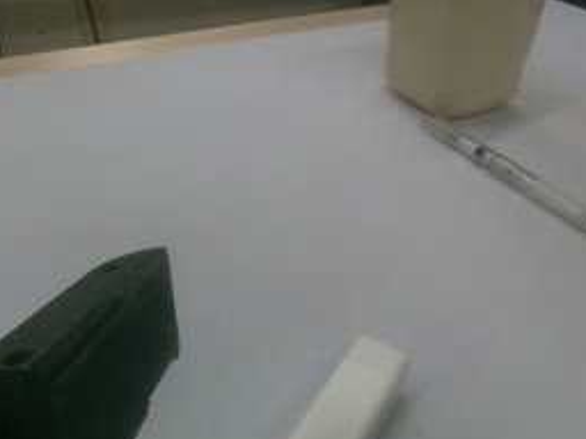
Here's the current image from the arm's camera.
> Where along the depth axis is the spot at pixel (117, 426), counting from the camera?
3.0 inches
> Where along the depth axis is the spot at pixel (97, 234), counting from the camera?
9.7 inches
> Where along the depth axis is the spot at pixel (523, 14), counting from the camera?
12.1 inches
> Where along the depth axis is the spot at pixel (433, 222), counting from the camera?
9.9 inches
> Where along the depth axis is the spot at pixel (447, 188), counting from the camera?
10.8 inches
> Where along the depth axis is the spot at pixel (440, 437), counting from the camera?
6.3 inches
